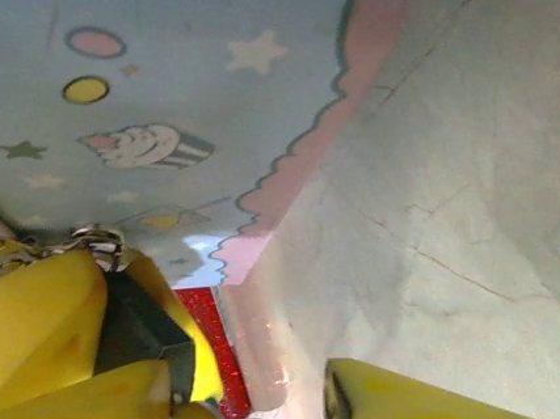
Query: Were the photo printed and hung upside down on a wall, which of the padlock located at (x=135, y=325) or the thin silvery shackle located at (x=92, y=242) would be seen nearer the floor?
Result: The thin silvery shackle
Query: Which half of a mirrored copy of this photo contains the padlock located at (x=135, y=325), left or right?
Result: Right
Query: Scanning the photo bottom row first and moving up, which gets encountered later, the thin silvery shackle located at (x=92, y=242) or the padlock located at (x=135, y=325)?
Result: The thin silvery shackle
